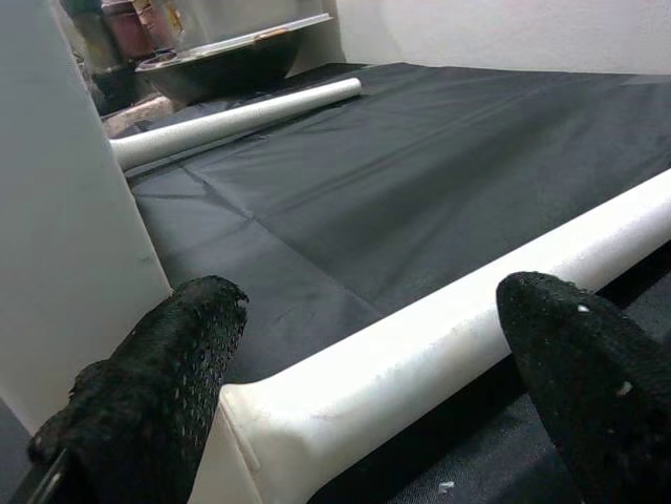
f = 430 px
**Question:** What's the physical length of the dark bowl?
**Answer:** 30.9 cm.

